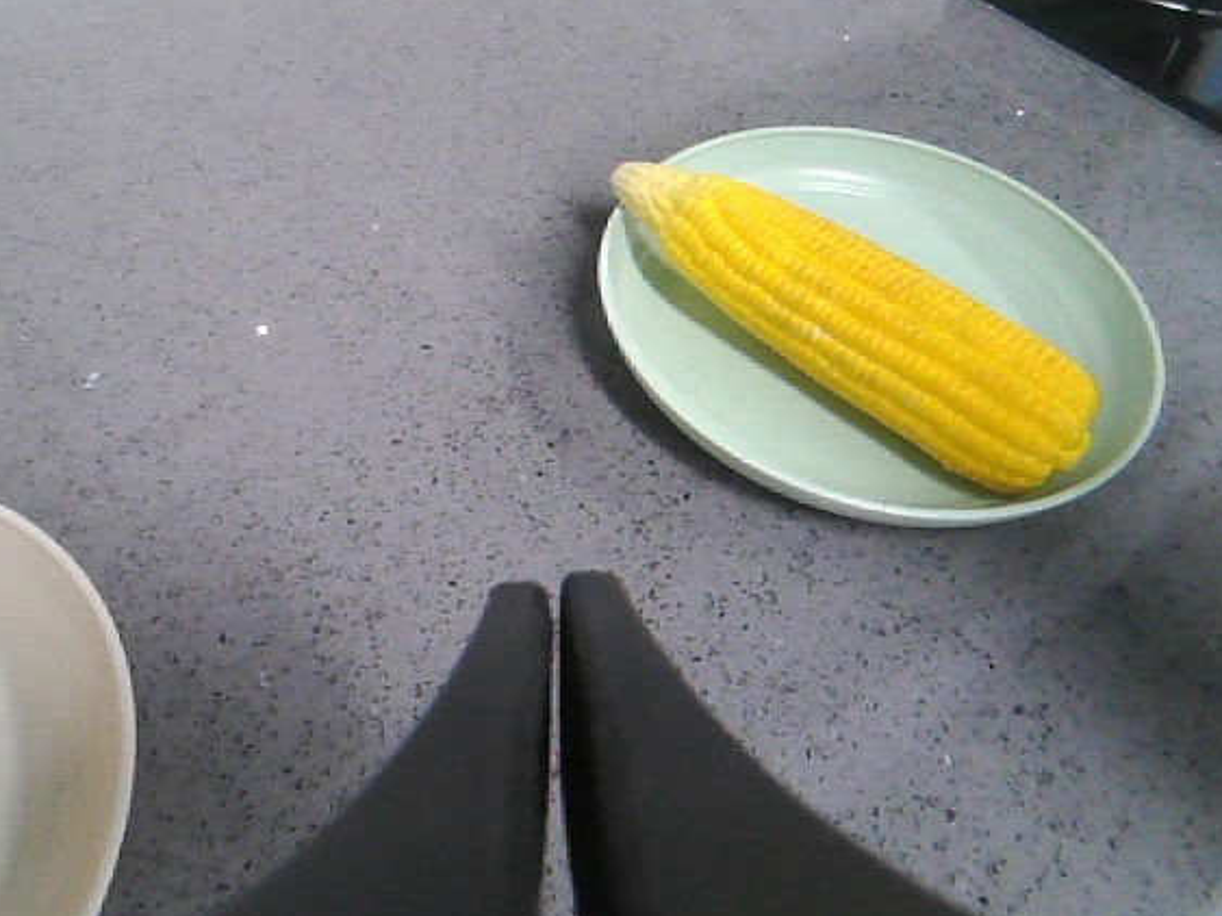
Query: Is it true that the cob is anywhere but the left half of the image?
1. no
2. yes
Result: 2.
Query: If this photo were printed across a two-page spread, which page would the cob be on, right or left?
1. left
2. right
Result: 2.
